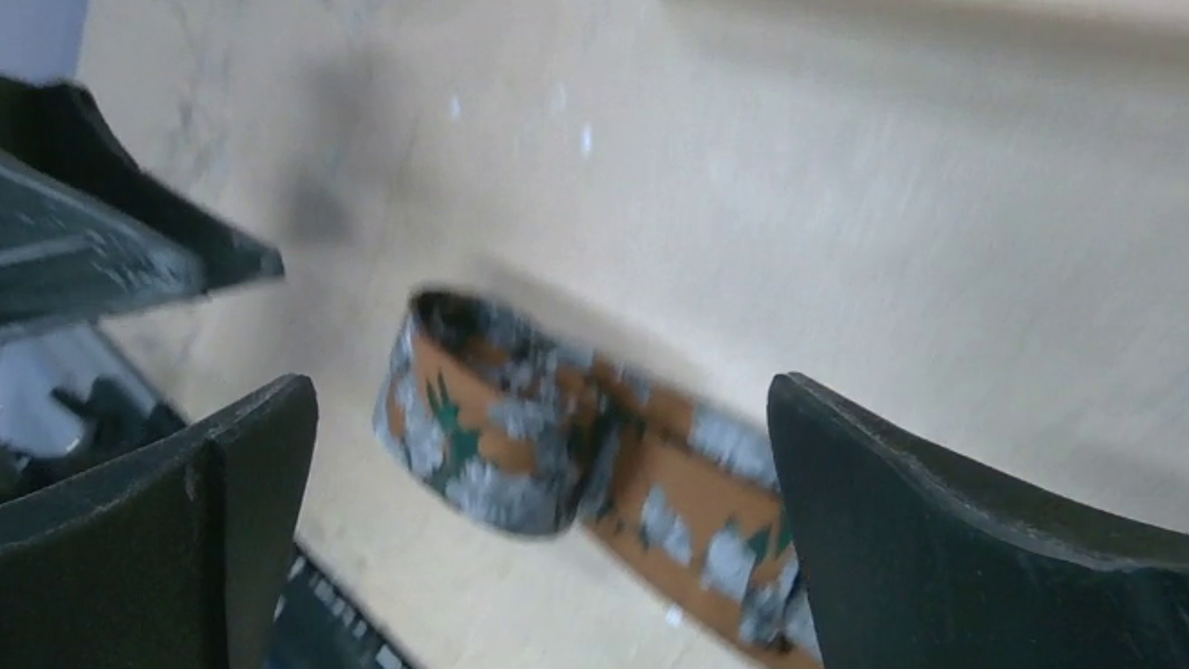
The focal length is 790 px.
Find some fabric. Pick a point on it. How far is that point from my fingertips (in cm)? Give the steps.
Where the fingertips would meet: pixel (541, 390), depth: about 15.0 cm
Fabric: pixel (543, 433), depth: about 23.4 cm
Forward = object depth - fingertip depth = 23.4 - 15.0 = 8.4 cm
Right of the fingertips: about 0.0 cm
Down from the fingertips: about 2.1 cm
Distance = sqrt(forward^2 + right^2 + down^2) = sqrt(8.4^2 + 0.0^2 + 2.1^2) = 8.7 cm
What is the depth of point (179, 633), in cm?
9.4
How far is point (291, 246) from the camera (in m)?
0.399
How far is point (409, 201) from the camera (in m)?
0.342
